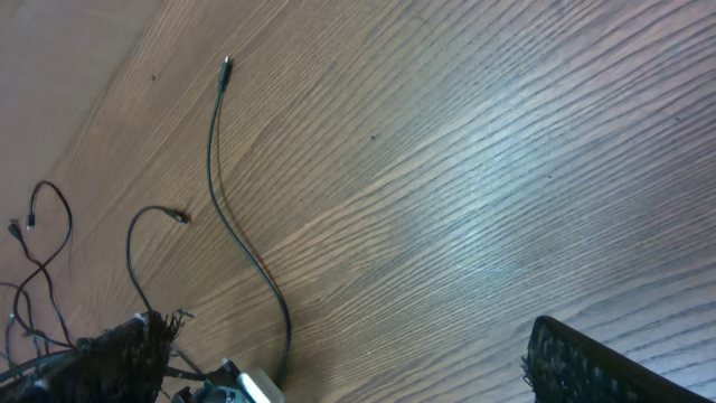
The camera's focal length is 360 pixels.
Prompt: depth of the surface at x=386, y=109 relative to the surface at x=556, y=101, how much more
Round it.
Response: 3 inches

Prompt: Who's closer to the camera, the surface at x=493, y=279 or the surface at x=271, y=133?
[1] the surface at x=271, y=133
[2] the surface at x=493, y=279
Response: 2

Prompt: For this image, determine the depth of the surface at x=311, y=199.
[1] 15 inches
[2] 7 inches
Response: 1

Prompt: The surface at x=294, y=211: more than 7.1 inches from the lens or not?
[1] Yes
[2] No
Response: 1

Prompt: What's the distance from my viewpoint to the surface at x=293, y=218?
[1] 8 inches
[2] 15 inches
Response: 2

